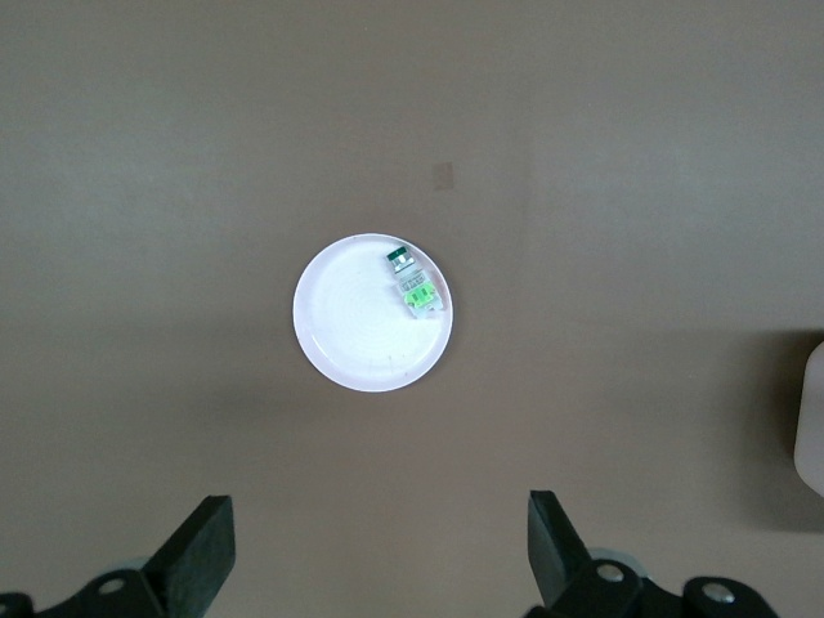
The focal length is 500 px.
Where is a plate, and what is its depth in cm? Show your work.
Pixel: (358, 334)
Edges: (373, 233), (373, 392)
Apparent span = 392 - 233 = 159 px
Physical span ≈ 18.7 cm
Depth = focal length · physical span / apparent span = 500 · 18.7 / 159 = 58.8 cm
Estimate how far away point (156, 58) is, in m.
0.561
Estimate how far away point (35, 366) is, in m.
0.613
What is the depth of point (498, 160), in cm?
56.8
